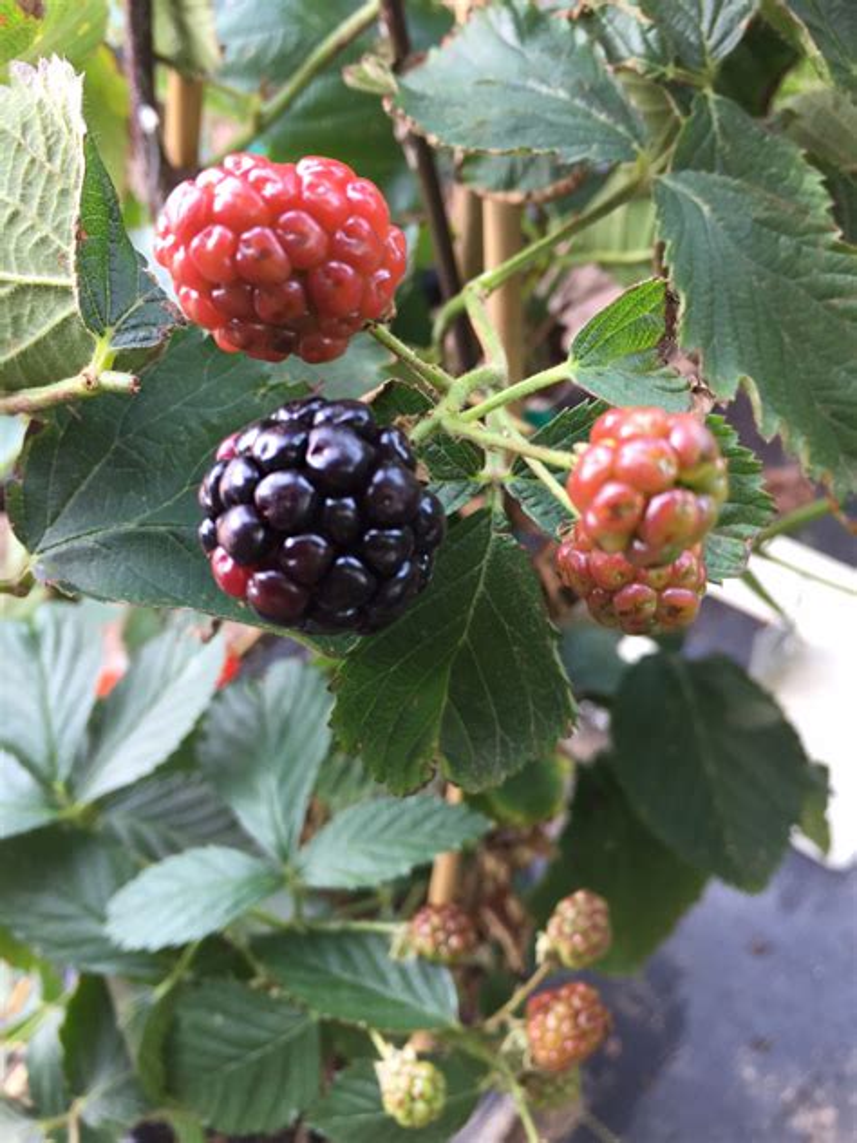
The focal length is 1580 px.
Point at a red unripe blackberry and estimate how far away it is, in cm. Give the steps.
Location: (281, 255)
Opposite edges: (156, 236), (404, 273)
Size in pixels = √((404 − 156)² + (273 − 236)²) = 251 px
True size ≈ 2.2 cm
Distance from the camera = focal length × true size / size in pixels = 1580 × 2.2 / 251 = 13.8 cm
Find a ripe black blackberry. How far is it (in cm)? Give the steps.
Location: (320, 518)
Opposite edges: (217, 451), (423, 586)
Size in pixels = √((423 − 217)² + (586 − 451)²) = 246 px
True size ≈ 2.1 cm
Distance from the camera = focal length × true size / size in pixels = 1580 × 2.1 / 246 = 13.5 cm
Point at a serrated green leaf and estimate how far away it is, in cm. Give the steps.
Location: (138, 480)
Opposite edges: (73, 588), (221, 353)
Size in pixels = √((221 − 73)² + (588 − 353)²) = 278 px
True size ≈ 2.9 cm
Distance from the camera = focal length × true size / size in pixels = 1580 × 2.9 / 278 = 16.5 cm
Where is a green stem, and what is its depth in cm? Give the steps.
Location: (537, 250)
Opposite edges: (434, 322), (646, 174)
Size in pixels = √((646 − 434)² + (322 − 174)²) = 259 px
True size ≈ 3.1 cm
Distance from the camera = focal length × true size / size in pixels = 1580 × 3.1 / 259 = 18.9 cm
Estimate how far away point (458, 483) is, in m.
0.156
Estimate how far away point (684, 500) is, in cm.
12.5
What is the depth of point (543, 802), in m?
0.250
